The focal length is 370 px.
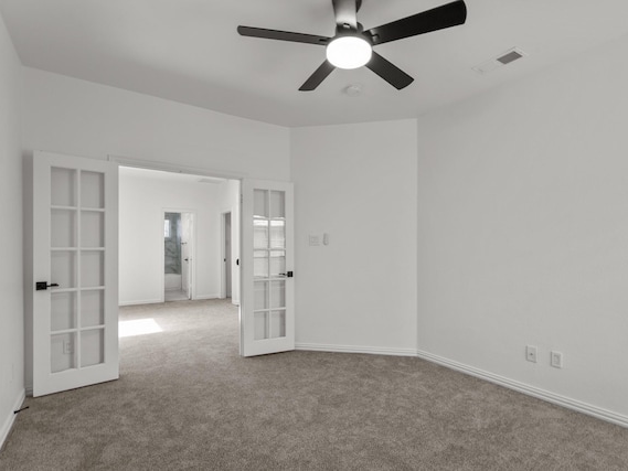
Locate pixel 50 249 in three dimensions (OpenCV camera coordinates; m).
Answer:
(-2.13, 0.12, 3.10)

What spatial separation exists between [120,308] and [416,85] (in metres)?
6.63

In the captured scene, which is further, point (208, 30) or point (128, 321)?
point (128, 321)

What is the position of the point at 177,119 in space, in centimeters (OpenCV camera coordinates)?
(-138, -117, 381)

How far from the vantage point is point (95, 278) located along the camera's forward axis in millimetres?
3374

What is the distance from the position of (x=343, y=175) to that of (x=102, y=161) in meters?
2.41

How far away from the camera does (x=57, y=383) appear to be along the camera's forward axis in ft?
10.2

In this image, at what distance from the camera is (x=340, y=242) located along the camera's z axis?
4311 mm

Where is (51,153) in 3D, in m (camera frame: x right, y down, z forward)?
(-2.12, -0.66, 3.10)

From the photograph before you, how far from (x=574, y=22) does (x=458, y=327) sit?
264 cm

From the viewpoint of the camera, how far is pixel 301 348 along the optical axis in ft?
14.2

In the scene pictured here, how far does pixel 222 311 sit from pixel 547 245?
539 cm

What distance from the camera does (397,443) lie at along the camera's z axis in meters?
2.27

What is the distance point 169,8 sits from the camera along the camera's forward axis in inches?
91.0

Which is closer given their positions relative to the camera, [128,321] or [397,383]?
[397,383]

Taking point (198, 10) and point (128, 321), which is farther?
point (128, 321)

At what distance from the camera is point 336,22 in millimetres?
2192

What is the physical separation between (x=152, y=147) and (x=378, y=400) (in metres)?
3.10

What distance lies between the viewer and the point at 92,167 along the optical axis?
329 centimetres

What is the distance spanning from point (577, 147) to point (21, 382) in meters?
4.63

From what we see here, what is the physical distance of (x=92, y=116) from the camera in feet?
11.1

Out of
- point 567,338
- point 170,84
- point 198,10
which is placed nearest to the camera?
point 198,10

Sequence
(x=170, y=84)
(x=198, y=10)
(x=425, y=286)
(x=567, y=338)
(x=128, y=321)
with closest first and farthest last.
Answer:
1. (x=198, y=10)
2. (x=567, y=338)
3. (x=170, y=84)
4. (x=425, y=286)
5. (x=128, y=321)
